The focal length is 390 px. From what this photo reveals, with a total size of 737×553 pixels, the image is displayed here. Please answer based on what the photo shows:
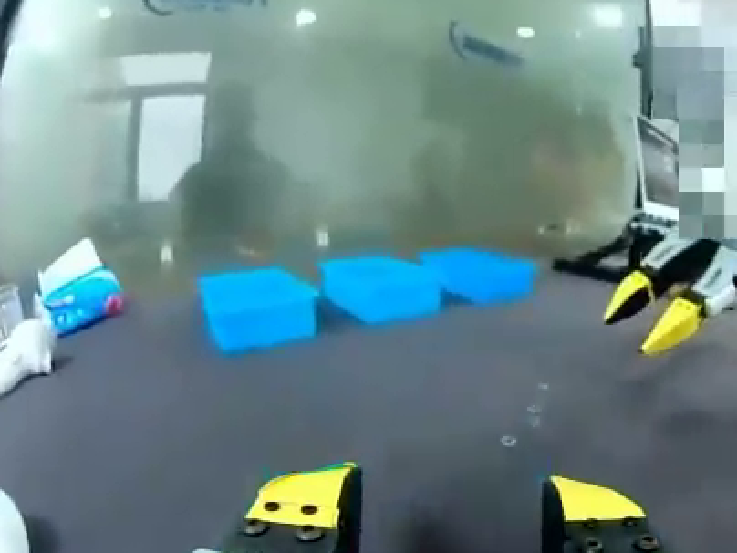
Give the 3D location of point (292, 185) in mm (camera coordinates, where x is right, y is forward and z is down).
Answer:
(-137, 663, -159)

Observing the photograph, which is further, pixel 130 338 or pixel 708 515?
pixel 130 338

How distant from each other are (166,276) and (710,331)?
86.4 centimetres

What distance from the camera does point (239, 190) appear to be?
62.3 cm

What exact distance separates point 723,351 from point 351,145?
27.10 inches

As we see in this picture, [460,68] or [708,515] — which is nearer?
[708,515]

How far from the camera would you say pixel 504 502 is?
6.82 inches

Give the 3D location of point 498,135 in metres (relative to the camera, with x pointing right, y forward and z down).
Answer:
(0.294, 0.842, -0.341)

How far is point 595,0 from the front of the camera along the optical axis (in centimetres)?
89.7

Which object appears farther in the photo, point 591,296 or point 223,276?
point 591,296

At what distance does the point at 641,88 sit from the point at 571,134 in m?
0.258

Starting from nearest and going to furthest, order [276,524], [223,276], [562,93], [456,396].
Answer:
[276,524] < [456,396] < [223,276] < [562,93]

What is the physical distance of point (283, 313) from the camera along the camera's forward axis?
398 millimetres

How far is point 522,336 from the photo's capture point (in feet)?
1.351

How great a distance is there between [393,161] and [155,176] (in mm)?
444

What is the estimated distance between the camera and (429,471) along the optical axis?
0.206 m

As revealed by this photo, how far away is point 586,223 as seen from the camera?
1.078m

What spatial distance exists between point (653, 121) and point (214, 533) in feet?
3.801

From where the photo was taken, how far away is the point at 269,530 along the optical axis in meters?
0.069

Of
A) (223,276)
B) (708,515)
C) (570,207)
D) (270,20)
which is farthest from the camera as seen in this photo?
(570,207)

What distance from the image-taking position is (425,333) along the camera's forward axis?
43.5cm

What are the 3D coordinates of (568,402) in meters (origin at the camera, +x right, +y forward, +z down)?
(0.157, 0.268, 0.101)

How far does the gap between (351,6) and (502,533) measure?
80.7cm
